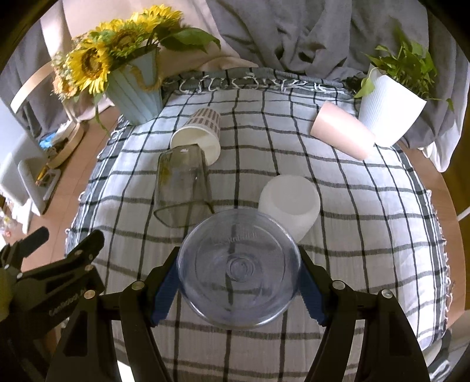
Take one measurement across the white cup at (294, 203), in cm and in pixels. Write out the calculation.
Real size: about 6.1 cm
Opposite edges: (268, 181), (315, 221)
Apparent size = sqrt((315 - 268)^2 + (221 - 181)^2) = 62 px
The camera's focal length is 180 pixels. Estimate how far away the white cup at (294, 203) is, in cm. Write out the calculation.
Depth = focal length * real size / apparent size = 180 * 6.1 / 62 = 17.7 cm
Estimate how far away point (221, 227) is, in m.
0.109
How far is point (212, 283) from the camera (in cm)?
9.1
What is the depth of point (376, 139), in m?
0.281
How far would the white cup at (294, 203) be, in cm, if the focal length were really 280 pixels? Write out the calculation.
Depth = focal length * real size / apparent size = 280 * 6.1 / 62 = 27.5 cm
